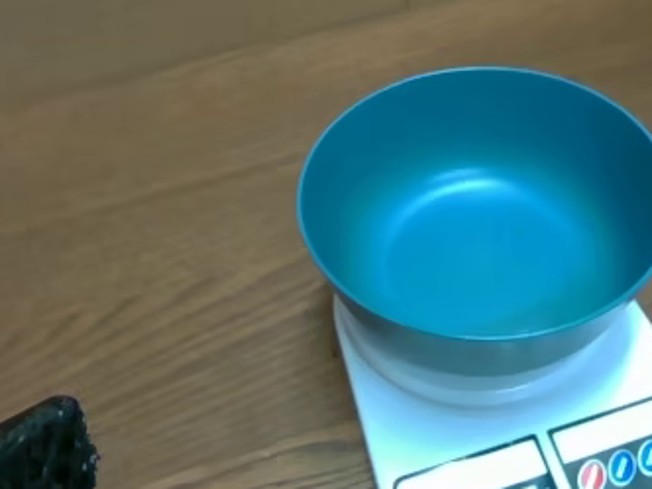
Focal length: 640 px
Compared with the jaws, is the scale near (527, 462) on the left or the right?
Right.
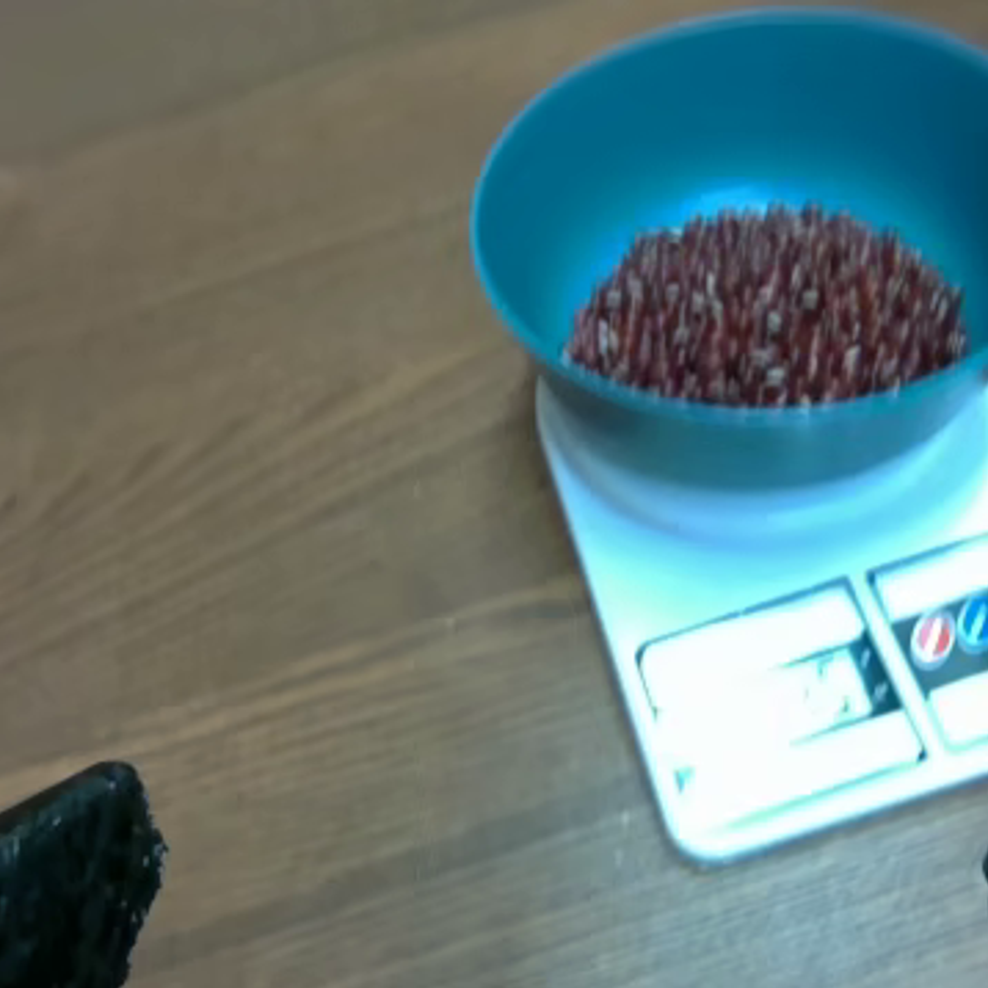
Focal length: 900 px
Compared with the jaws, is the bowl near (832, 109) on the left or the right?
Right.
